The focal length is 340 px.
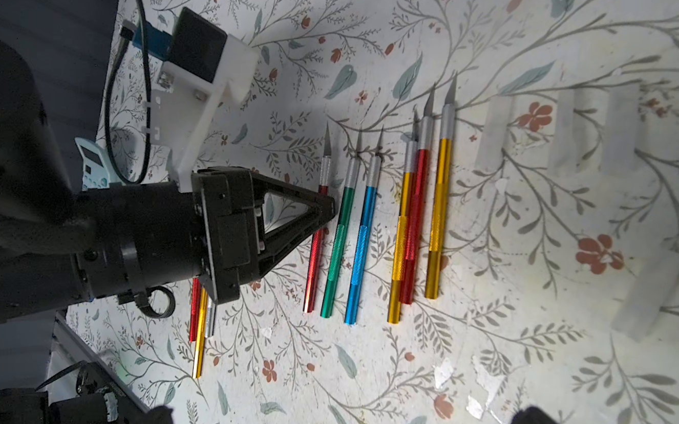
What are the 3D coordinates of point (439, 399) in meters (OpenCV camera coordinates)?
(0.060, 0.106, 0.200)

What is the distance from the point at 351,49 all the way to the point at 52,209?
0.732 ft

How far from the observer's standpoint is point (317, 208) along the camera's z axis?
25.1 centimetres

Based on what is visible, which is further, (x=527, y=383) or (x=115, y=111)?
(x=115, y=111)

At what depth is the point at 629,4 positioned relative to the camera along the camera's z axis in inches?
6.77

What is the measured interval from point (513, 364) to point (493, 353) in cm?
1.1

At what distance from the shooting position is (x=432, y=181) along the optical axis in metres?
0.222

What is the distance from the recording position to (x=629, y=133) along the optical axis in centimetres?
16.3

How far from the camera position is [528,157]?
0.624 ft

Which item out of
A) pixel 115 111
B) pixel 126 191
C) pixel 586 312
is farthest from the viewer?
pixel 115 111

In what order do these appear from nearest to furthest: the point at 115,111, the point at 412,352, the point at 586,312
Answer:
the point at 586,312
the point at 412,352
the point at 115,111

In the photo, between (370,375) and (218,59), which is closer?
(218,59)

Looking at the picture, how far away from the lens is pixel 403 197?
0.748 feet

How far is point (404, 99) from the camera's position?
9.64 inches

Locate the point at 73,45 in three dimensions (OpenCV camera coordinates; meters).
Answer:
(-0.466, -0.271, 0.635)

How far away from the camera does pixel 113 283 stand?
179 millimetres

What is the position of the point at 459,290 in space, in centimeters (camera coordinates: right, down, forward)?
(7.2, 4.4, 20.2)

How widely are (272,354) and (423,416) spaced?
139 millimetres

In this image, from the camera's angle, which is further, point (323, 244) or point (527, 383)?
point (323, 244)

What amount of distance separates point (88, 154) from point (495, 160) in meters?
0.578

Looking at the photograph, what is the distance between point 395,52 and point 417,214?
0.115 m

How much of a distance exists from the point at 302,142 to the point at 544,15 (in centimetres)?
18.8

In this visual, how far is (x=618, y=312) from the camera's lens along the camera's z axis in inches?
6.14
